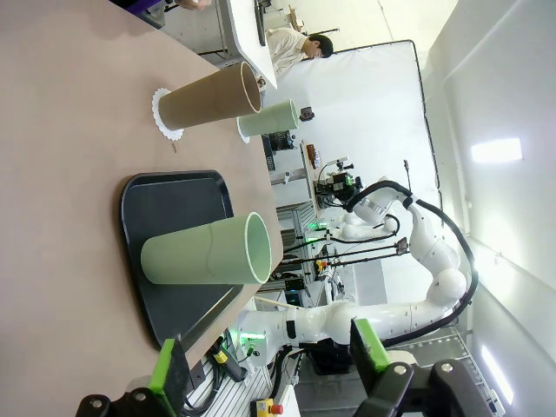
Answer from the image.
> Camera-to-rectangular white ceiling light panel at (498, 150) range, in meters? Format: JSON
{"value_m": 2.61}
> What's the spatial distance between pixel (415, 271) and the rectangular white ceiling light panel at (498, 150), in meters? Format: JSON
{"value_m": 1.60}
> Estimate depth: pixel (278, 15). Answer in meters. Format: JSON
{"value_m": 3.51}
